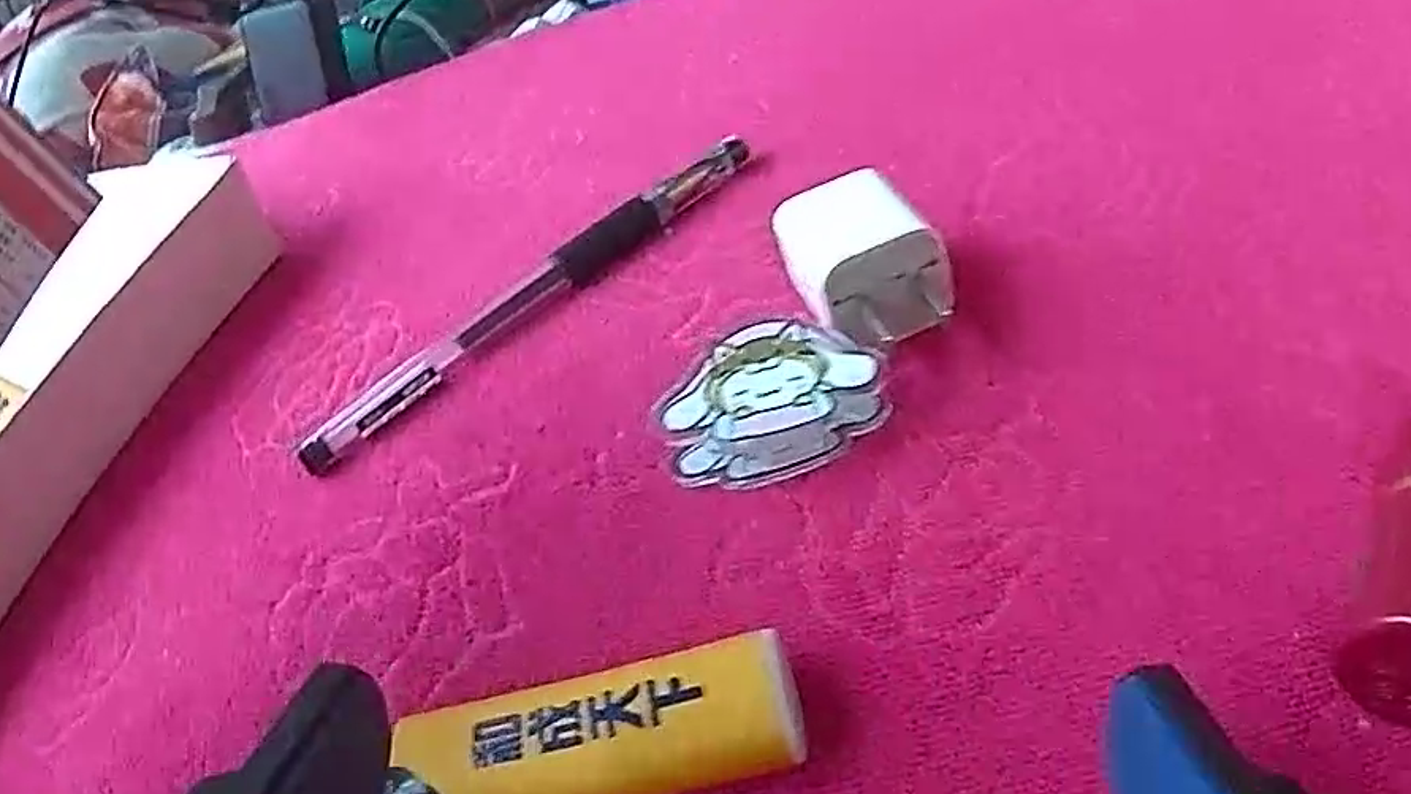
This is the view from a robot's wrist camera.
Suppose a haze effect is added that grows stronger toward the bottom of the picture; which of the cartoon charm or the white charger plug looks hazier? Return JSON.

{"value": "the cartoon charm"}

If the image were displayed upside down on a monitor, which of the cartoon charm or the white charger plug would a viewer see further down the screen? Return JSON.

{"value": "the white charger plug"}

